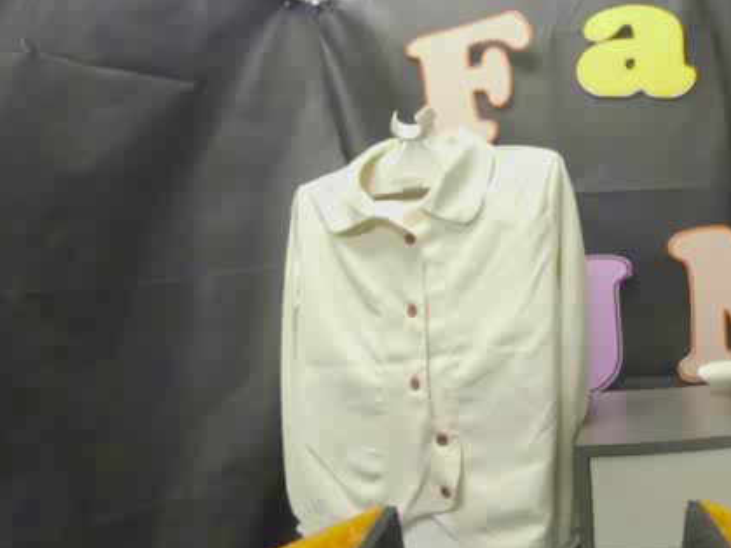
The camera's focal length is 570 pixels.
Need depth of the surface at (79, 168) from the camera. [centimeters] 81.1 centimeters
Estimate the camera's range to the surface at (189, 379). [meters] 0.879 meters
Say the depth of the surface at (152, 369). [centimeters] 84.6 centimeters
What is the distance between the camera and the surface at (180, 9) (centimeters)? 96.7 centimeters
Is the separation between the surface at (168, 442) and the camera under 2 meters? Yes
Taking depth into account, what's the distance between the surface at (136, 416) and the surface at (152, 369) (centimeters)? 8.7 centimeters
